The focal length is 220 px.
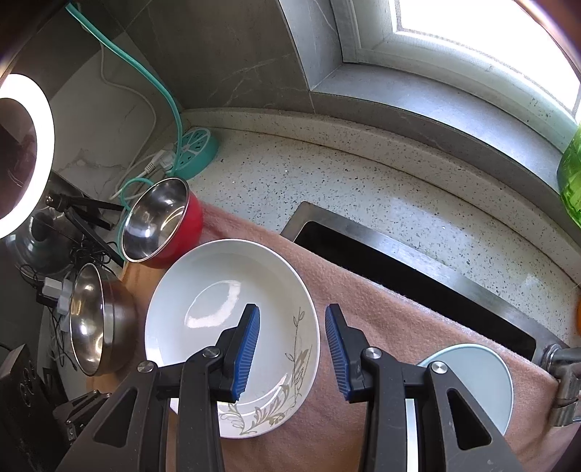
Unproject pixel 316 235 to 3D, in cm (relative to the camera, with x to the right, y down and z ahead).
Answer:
(2.8, -1.9, 24.8)

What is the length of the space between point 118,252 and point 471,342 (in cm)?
55.6

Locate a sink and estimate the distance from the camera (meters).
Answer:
[417, 275], 0.201 meters

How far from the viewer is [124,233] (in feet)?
0.723

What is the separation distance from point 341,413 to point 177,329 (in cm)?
17.9

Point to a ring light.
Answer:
(31, 151)

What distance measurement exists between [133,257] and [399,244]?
289mm

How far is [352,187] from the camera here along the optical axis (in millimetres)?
261

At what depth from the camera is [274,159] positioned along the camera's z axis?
0.313m

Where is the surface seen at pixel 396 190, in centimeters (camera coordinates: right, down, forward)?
(12.7, -7.5, 24.3)

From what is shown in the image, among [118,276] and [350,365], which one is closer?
[350,365]

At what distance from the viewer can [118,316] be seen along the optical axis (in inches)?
7.20

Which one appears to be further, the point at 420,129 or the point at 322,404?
the point at 420,129

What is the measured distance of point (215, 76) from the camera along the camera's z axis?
270mm

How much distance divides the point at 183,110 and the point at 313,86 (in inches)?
14.12

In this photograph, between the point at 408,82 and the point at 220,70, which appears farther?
the point at 220,70

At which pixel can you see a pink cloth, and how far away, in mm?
(380, 328), 166 mm

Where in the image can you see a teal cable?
[169, 97]

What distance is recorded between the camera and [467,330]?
0.141 metres

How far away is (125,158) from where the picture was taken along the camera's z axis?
35.7 cm

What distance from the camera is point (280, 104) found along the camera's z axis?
0.907 feet

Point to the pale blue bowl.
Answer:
[483, 374]

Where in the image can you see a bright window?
[471, 31]
